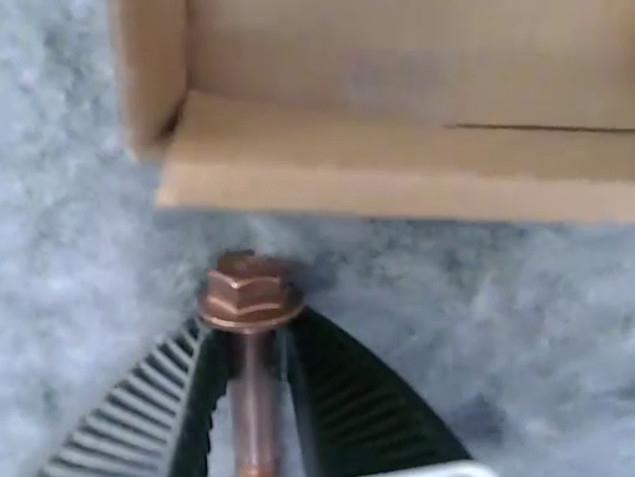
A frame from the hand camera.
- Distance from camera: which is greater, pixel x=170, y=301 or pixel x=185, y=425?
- pixel x=170, y=301
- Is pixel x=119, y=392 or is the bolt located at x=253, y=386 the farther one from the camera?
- the bolt located at x=253, y=386
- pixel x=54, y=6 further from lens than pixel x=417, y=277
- no
